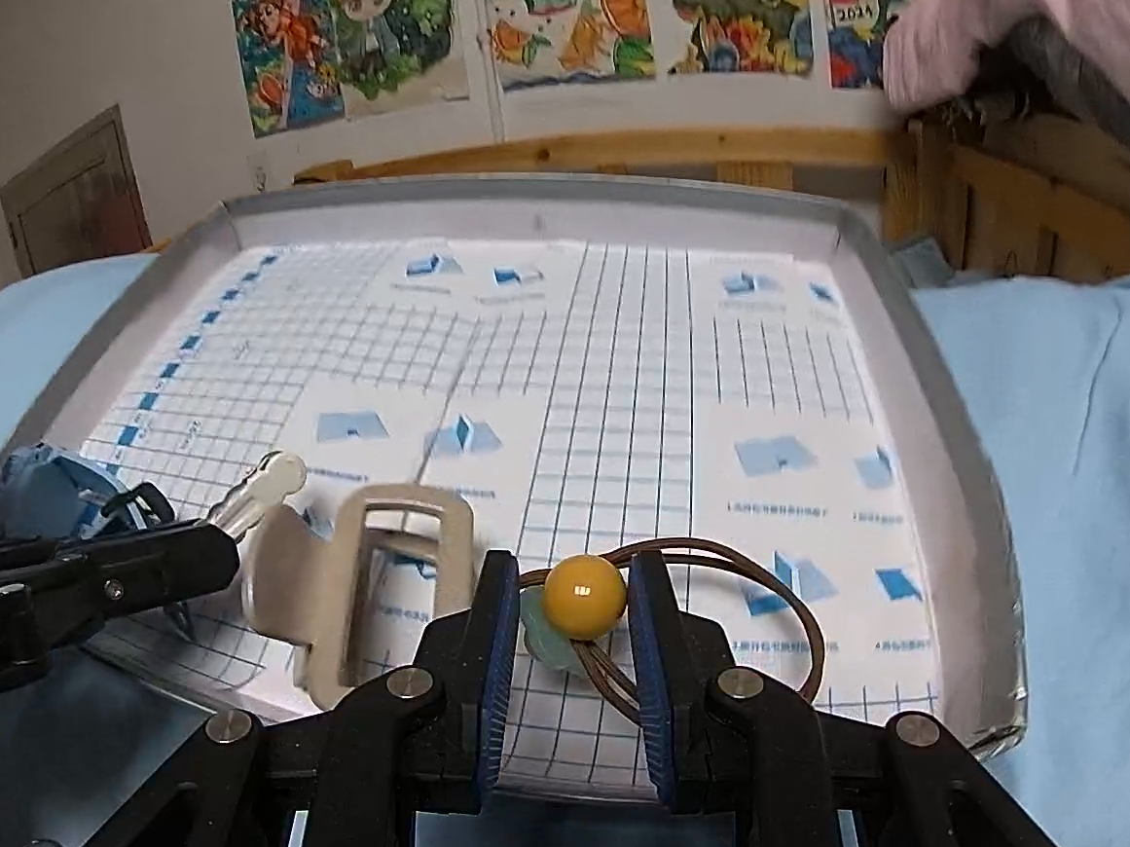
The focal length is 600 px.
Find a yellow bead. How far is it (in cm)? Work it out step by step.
Pixel: (585, 591)
Endpoints: (584, 555), (584, 640)
Apparent span = 640 - 555 = 85 px
True span ≈ 1.8 cm
Depth = focal length · true span / apparent span = 600 · 1.8 / 85 = 12.7 cm
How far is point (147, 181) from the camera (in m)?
1.163
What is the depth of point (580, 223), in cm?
28.5
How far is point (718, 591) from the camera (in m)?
0.154
